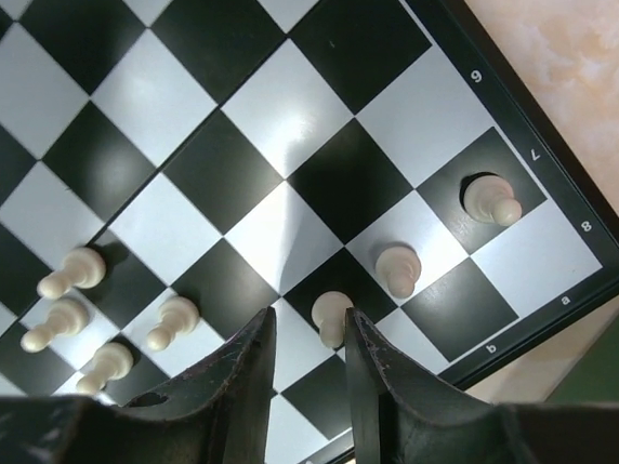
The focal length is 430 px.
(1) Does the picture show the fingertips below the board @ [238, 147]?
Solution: yes
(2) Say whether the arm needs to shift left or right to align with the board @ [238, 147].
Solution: left
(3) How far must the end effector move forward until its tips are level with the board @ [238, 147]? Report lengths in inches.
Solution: 1.7
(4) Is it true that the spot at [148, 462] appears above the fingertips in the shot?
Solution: no
